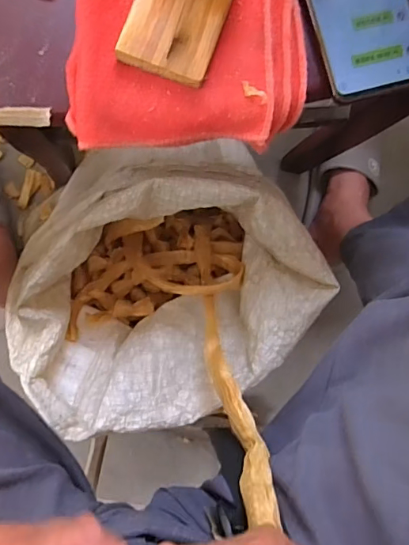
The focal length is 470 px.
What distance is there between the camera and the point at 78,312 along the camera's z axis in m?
0.594

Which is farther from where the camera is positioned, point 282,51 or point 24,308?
point 24,308

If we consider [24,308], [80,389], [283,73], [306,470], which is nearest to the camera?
[283,73]

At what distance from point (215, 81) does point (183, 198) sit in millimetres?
186

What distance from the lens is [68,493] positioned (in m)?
0.394

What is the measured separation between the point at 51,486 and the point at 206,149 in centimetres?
41.7

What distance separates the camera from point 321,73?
33.4 centimetres

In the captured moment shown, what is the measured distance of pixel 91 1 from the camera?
299 millimetres

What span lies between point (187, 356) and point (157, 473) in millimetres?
302

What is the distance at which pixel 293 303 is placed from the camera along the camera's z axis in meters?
0.540

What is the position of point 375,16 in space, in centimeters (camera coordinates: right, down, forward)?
(12.3, -18.5, 33.0)

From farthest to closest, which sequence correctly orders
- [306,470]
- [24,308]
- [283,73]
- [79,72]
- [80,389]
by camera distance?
[80,389]
[24,308]
[306,470]
[283,73]
[79,72]

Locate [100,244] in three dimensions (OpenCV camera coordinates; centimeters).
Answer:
(-13.8, -3.8, 62.6)

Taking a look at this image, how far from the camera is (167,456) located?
78.6 cm

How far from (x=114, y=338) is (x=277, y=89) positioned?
37.6cm

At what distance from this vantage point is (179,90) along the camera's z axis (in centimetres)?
31.5

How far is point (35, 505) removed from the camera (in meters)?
0.358

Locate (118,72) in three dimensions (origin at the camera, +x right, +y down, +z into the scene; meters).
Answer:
(-0.058, -0.135, 0.308)

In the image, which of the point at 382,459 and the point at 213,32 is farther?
the point at 382,459

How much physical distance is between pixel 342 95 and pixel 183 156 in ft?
0.948

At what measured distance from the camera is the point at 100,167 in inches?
23.81

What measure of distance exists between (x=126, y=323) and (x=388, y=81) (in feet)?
1.423
